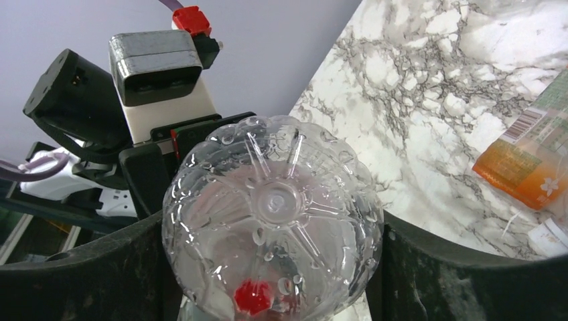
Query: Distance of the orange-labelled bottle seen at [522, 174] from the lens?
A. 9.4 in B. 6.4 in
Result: A
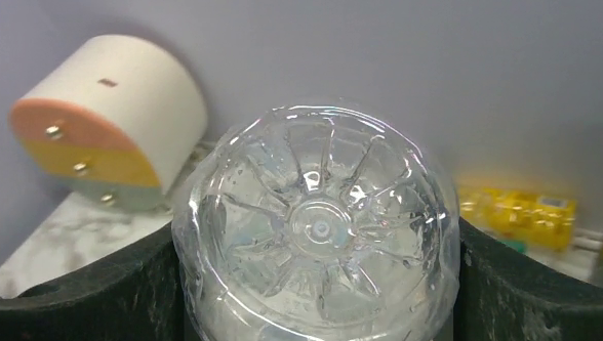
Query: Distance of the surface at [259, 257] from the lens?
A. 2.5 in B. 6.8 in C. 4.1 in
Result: C
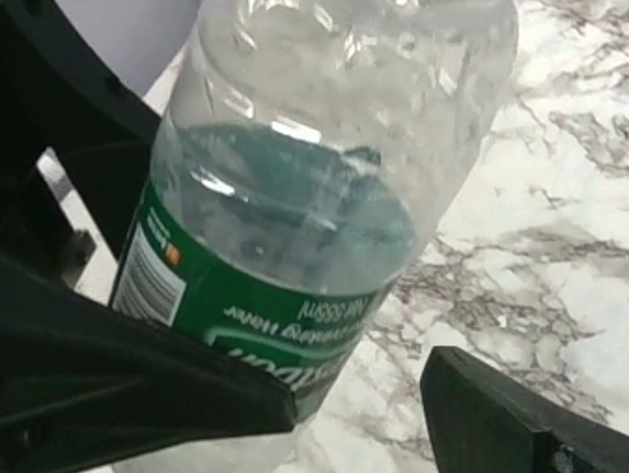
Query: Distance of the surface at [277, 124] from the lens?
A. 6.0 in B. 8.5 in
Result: A
